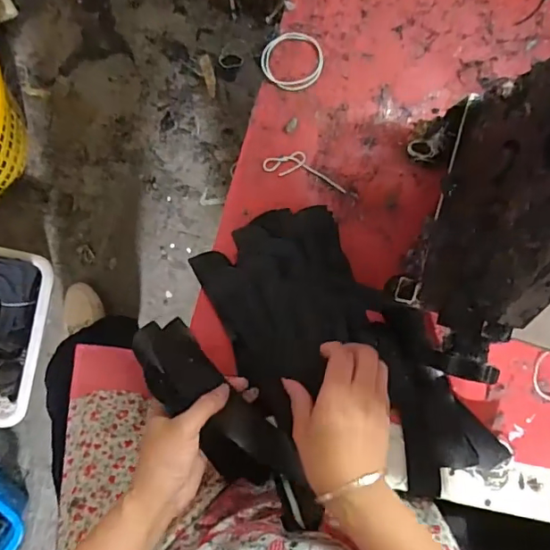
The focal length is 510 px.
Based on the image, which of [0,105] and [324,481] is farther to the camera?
[0,105]

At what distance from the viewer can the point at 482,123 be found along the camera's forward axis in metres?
0.410

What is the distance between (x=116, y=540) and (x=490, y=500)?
1.246 feet

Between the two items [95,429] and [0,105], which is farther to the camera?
[0,105]

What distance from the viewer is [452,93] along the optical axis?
0.517 m

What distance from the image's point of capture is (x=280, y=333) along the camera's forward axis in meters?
0.470

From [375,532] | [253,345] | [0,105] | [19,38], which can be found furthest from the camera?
[19,38]

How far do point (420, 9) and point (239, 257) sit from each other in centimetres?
30.5

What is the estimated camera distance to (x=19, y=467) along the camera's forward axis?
1.202 metres

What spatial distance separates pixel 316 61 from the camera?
49.5 centimetres

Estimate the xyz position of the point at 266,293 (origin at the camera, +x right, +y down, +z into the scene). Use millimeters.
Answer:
(-8, 17, 470)

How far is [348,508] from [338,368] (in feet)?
0.337

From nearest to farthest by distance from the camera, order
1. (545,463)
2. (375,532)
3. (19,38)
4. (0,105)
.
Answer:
(375,532), (545,463), (0,105), (19,38)

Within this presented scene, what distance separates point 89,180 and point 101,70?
0.257 m

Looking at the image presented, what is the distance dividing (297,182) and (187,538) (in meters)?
0.334

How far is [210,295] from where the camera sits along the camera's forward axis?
1.603 ft

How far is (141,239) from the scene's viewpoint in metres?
1.175

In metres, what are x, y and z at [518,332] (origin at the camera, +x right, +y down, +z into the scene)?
(0.155, 0.037, 0.326)

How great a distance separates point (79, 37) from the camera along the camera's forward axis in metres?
1.174

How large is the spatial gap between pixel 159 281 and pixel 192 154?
0.306 meters

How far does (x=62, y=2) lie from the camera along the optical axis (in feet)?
3.828

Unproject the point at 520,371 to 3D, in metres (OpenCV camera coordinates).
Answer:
(0.242, 0.096, 0.507)
